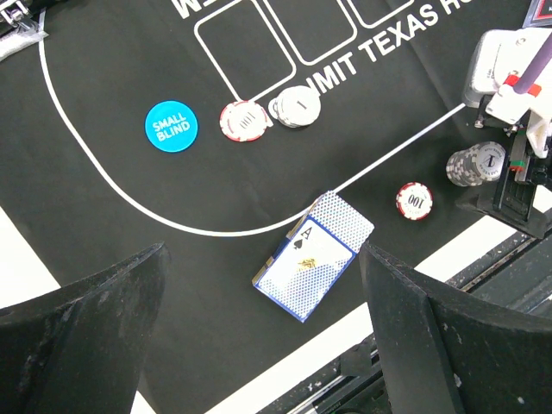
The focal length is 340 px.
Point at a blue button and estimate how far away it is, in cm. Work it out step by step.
Location: (171, 122)
Edge pixels: (145, 126), (197, 126)
Apparent size = 197 − 145 = 52 px
True size ≈ 5.1 cm
Depth = focal length × true size / apparent size = 340 × 5.1 / 52 = 33.3 cm
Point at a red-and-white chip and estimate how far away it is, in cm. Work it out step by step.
Location: (415, 198)
Edge pixels: (401, 188), (428, 214)
Apparent size = √((428 − 401)² + (214 − 188)²) = 37 px
True size ≈ 4.2 cm
Depth = focal length × true size / apparent size = 340 × 4.2 / 37 = 38.6 cm
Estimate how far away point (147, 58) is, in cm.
33.0
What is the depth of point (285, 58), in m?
0.349
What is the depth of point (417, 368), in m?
0.094
